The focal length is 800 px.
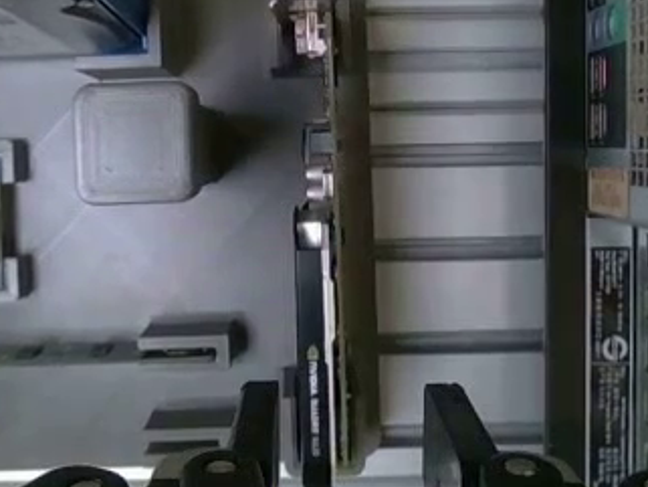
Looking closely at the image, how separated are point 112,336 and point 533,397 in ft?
0.584

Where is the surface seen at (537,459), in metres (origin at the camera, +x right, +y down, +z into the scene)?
(0.030, 0.031, 0.118)

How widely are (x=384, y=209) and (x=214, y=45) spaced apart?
9.7 cm

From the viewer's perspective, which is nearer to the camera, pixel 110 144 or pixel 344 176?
pixel 110 144

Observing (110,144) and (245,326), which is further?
(245,326)

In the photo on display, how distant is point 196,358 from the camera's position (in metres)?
0.313

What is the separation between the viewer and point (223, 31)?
1.045ft

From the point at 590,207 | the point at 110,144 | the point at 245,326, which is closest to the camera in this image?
the point at 110,144

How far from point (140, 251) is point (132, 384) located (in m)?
0.055

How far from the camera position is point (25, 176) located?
321 mm

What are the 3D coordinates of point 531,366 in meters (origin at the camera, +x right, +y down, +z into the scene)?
(0.087, 0.051, 0.344)

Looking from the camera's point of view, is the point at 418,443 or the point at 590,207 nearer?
the point at 590,207

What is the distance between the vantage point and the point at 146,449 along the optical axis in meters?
0.321

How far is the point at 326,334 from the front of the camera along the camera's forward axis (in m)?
0.259

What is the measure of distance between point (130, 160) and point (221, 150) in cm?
13.7

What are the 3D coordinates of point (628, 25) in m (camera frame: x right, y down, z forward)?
(0.104, -0.075, 0.270)

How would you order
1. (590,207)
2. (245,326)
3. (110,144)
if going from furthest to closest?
(245,326) → (590,207) → (110,144)

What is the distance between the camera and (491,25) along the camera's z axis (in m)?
0.327

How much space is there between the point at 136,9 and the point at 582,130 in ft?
0.577

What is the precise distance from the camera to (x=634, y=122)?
0.269 metres

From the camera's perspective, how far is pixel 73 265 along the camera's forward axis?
0.327 meters

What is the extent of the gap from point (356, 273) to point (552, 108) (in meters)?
0.101

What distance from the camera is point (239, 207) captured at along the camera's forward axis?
12.88 inches
